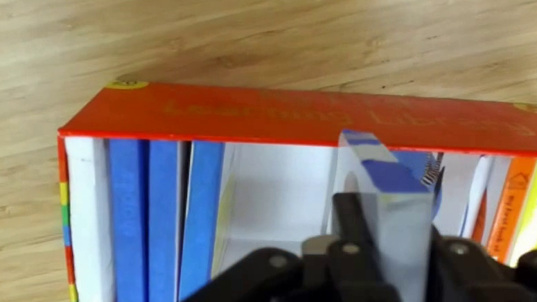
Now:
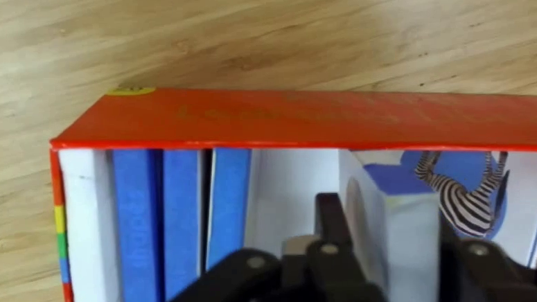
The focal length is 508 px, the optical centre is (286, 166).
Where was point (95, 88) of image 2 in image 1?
[96, 77]
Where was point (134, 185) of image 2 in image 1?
[126, 166]
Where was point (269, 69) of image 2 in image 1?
[249, 68]
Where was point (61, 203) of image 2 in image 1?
[65, 181]
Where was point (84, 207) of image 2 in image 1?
[85, 185]
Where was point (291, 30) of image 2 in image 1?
[270, 35]
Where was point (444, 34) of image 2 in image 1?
[404, 44]
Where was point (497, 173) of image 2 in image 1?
[435, 168]
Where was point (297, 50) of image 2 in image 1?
[275, 52]
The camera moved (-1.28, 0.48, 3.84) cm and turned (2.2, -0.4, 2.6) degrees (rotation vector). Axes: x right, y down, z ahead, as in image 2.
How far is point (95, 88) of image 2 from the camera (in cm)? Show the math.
In image 1: (96, 77)
Lens distortion: small
With the camera's turn undone = (96, 77) rotated by (-2.2, 0.4, -2.6) degrees = (98, 106)
Disparity in y = 106 - 88 = 18 px
Pixels from centre = 106 - 166 = -60 px
Depth = (focal length * move down - pixels from centre * move ahead) / disparity = (508 * 0.48 - (-60) * 3.84) / 18 = (243.84 - (-230.4)) / 18 = 474.24 / 18 = 26.3 cm
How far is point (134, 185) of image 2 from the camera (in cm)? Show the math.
In image 1: (126, 166)
Lens distortion: small
With the camera's turn undone = (126, 166) rotated by (-2.2, 0.4, -2.6) degrees = (130, 193)
Disparity in y = 193 - 185 = 8 px, too small to triangulate
Depth by eye: about 18.0 cm
